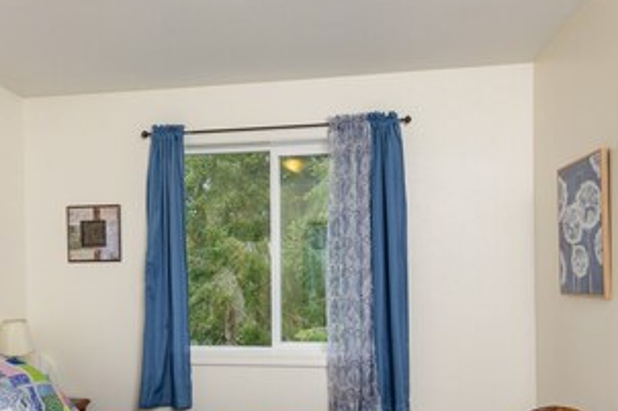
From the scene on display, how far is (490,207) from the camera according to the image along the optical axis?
3197 mm

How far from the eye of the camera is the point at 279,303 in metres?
3.31

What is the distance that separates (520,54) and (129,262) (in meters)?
2.44

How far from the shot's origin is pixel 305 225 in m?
3.36

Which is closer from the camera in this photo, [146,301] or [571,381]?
[571,381]

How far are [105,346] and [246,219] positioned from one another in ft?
3.87

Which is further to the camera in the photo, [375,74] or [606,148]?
[375,74]

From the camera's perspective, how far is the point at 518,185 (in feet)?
10.5

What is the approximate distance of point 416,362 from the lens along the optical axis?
3094mm

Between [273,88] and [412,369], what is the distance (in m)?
1.79

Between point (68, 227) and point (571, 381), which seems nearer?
point (571, 381)

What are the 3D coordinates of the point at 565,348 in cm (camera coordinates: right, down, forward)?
(119, 69, 270)

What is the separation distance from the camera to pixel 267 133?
3307 millimetres

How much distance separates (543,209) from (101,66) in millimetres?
2444

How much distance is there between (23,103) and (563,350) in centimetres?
337

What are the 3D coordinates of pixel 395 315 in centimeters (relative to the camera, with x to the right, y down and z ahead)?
(45, 61, 300)

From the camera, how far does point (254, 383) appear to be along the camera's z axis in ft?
10.4

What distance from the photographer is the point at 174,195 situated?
10.5 ft

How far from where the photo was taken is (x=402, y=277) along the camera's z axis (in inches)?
119

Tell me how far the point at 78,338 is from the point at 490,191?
2573 millimetres

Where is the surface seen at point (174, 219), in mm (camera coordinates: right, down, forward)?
(-792, 93, 3170)
